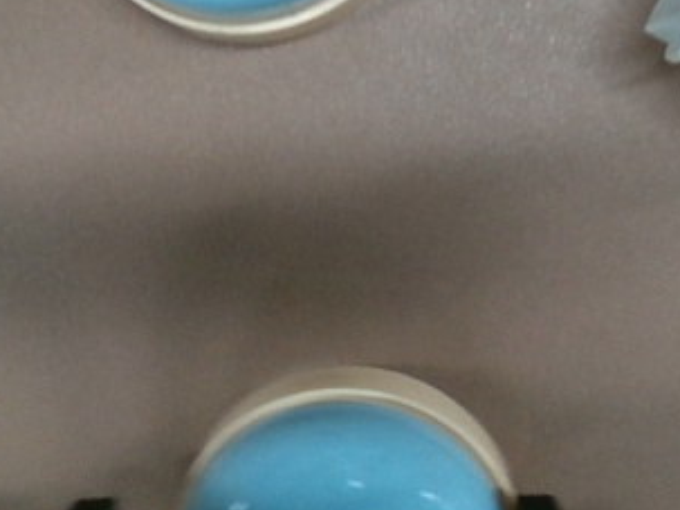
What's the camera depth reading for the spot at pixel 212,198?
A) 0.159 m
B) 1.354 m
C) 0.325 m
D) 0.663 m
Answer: A
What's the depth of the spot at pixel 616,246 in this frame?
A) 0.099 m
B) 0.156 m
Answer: B
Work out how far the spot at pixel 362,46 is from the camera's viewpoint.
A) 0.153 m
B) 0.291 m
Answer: A
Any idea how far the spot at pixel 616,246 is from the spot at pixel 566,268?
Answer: 0.010 m
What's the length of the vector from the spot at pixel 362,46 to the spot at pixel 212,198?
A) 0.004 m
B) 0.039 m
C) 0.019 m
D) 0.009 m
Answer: B
